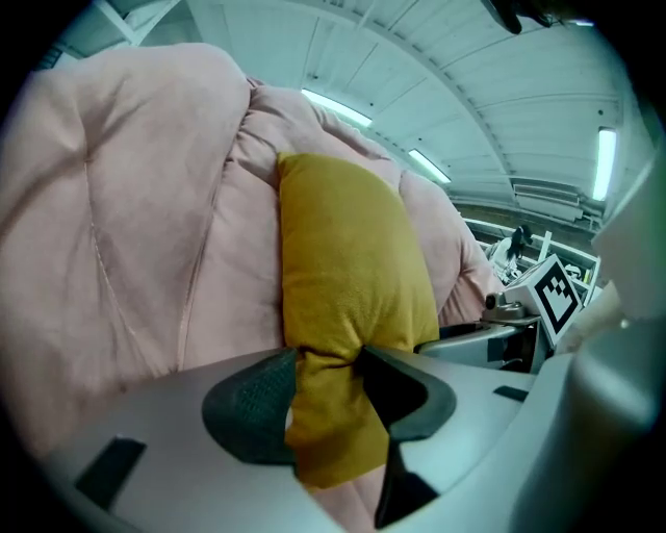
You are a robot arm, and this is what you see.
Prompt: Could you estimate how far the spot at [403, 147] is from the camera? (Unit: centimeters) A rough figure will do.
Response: 296 centimetres or so.

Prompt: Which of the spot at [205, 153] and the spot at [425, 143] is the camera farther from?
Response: Looks like the spot at [425, 143].

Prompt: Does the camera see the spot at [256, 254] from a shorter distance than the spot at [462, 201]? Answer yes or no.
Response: Yes.

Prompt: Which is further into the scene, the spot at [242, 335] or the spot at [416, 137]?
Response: The spot at [416, 137] is further.

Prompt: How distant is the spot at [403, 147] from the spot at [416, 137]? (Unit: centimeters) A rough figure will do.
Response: Straight line: 57 centimetres.

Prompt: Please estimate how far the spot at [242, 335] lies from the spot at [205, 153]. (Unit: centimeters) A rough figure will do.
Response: About 17 centimetres apart.

